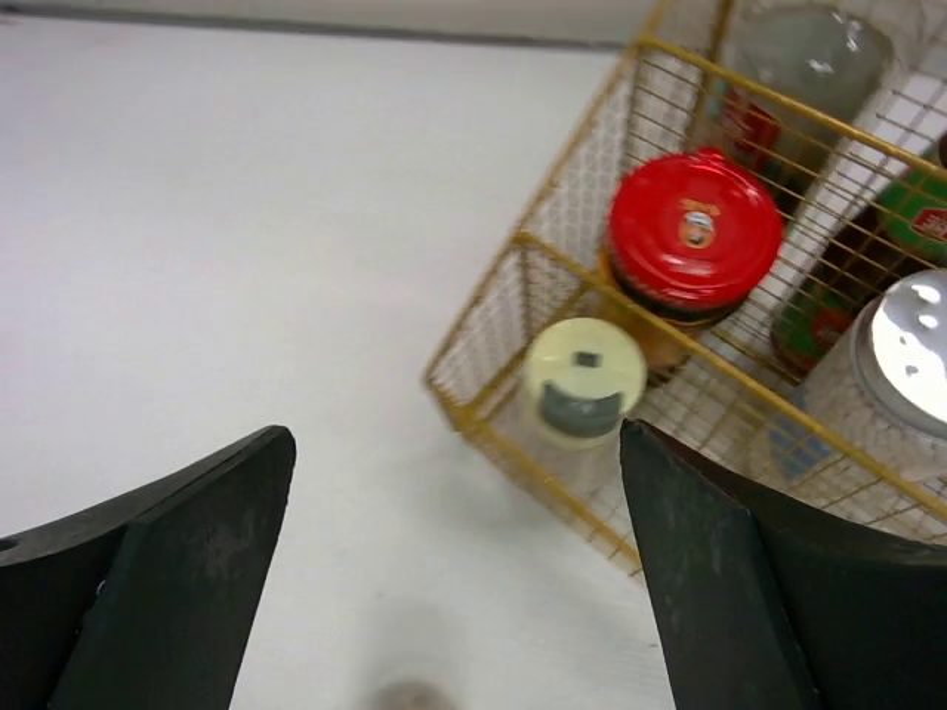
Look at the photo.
### Which way is the red cap, left or right of the gripper jaws?
Right.

### Looking at the gripper, is the silver-capped jar off to its left or its right?
Right.

### the depth at the silver-capped jar? Give it in m.
Roughly 0.182 m.

